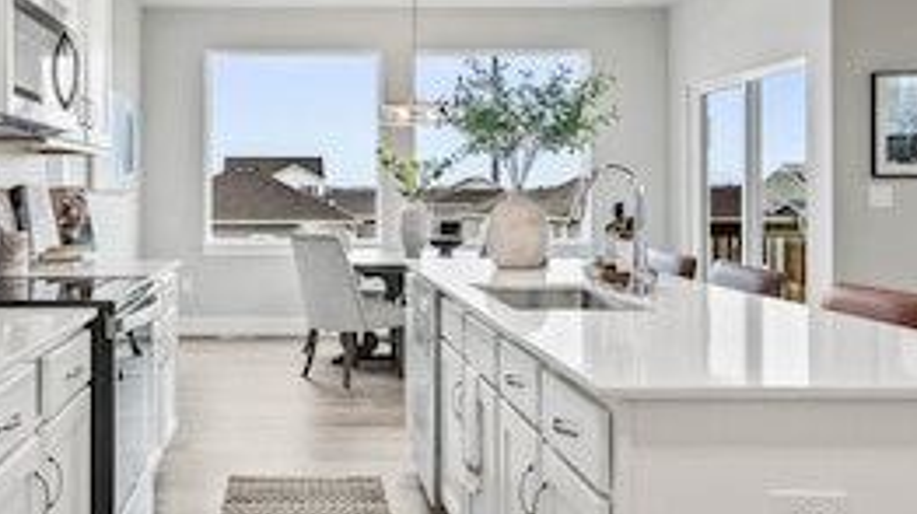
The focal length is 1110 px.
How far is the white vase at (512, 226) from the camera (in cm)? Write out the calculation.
Endpoints: (516, 192), (516, 270)
Real size: about 27.0 cm
Apparent size = 270 - 192 = 78 px
Distance from the camera = focal length * real size / apparent size = 1110 * 27.0 / 78 = 384.2 cm
